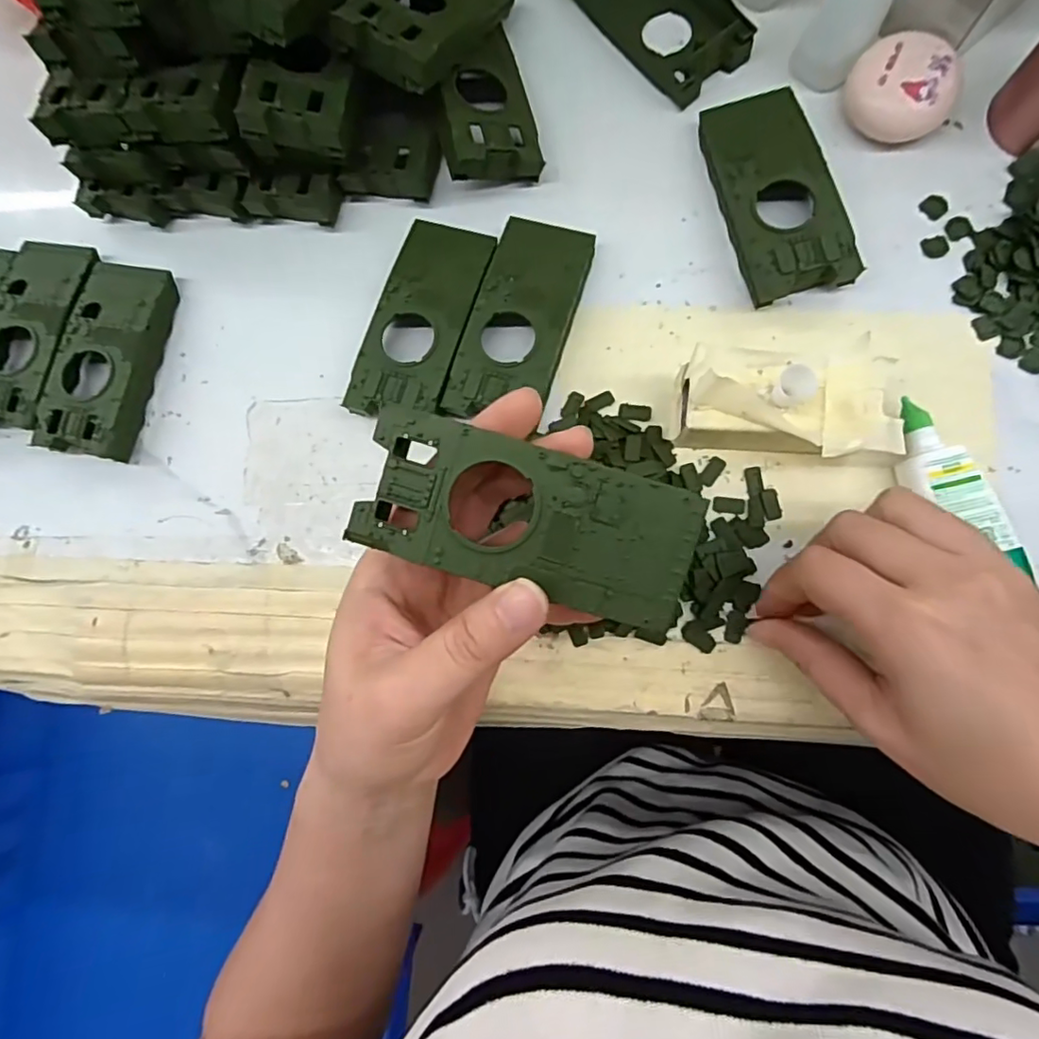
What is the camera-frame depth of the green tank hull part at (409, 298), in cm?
28.7
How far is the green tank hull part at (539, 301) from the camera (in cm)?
28.2
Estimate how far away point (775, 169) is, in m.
0.266
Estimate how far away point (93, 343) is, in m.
0.295
